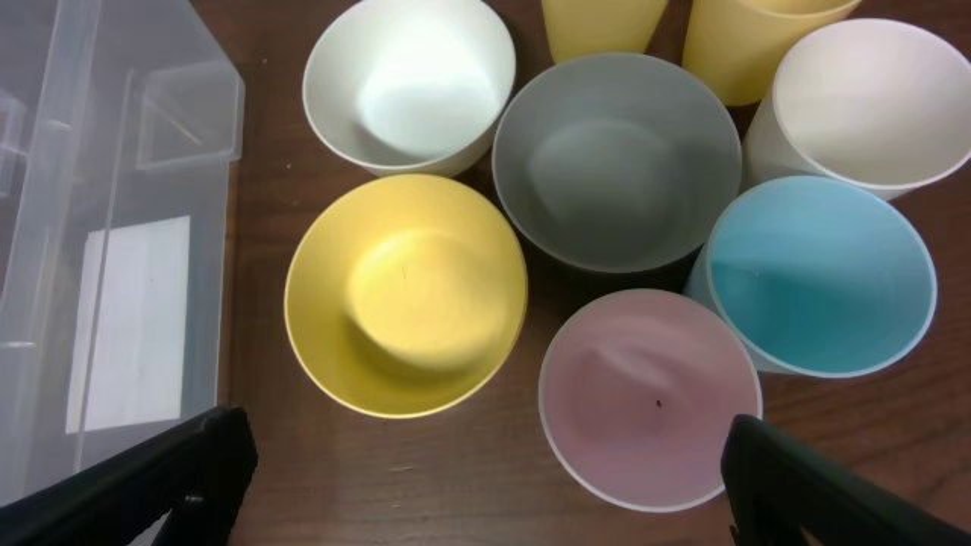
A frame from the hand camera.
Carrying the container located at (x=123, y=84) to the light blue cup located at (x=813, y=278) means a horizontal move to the right in the frame.
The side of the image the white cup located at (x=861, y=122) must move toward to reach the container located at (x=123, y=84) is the left.
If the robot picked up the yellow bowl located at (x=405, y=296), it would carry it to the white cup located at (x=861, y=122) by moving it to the right in the frame.
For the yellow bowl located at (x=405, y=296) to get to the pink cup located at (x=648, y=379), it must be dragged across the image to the right.
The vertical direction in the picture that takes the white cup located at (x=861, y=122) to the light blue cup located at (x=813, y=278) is down.
